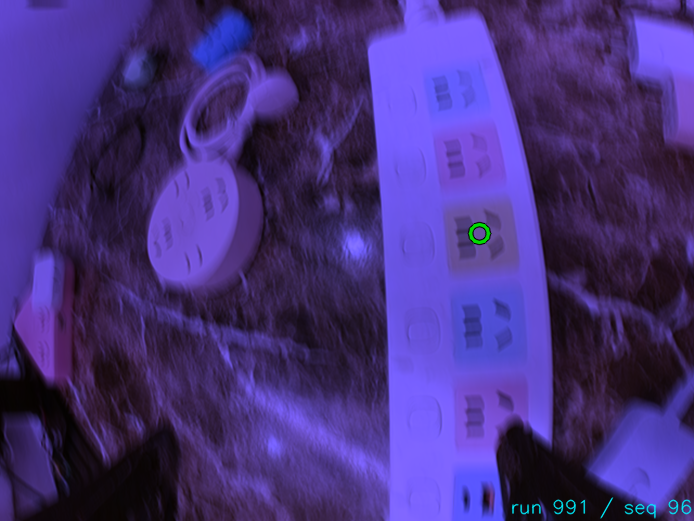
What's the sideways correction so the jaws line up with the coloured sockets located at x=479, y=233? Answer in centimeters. Right: 6.6 cm
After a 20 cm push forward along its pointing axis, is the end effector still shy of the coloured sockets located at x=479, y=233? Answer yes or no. No
